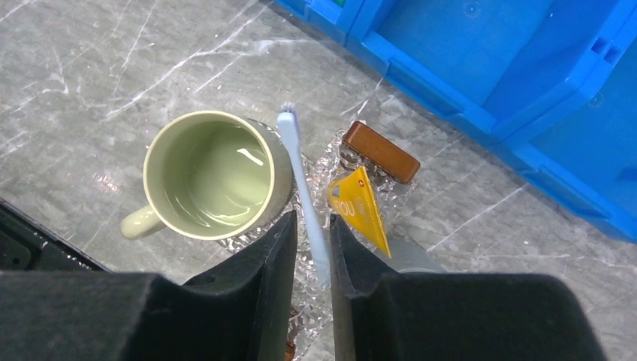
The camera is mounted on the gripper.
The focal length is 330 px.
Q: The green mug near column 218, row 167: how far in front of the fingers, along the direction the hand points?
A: 4.8in
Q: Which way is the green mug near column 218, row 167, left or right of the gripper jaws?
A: left
